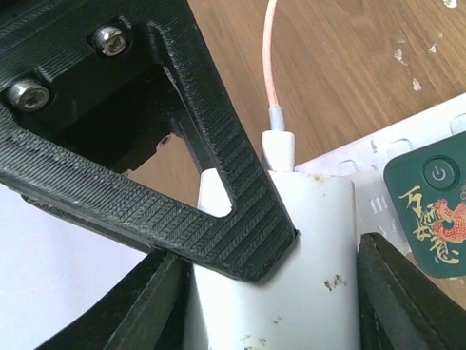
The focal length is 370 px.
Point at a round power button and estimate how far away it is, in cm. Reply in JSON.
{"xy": [439, 172], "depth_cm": 15.7}
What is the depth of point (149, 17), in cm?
8.8
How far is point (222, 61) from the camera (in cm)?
39.6
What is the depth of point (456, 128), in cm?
20.8
